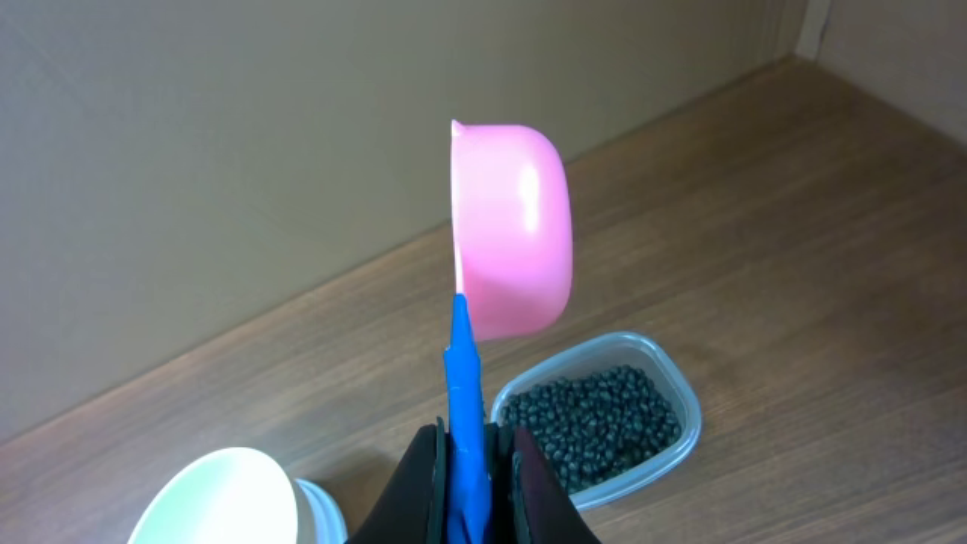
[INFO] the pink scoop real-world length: 6.2 centimetres.
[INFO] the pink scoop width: 3.3 centimetres.
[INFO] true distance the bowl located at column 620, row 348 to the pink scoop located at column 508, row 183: 33.2 centimetres.
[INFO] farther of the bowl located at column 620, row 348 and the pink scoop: The bowl.
